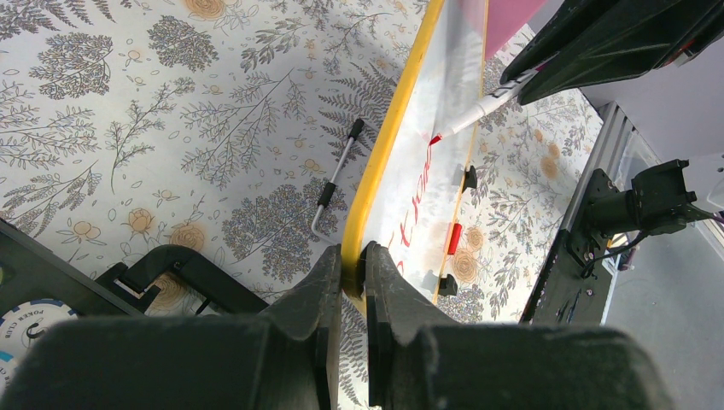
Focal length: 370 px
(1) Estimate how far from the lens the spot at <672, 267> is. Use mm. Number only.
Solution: 688
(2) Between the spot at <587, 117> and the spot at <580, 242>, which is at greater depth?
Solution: spot at <587, 117>
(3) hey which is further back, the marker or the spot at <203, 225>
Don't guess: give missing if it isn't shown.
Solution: spot at <203, 225>
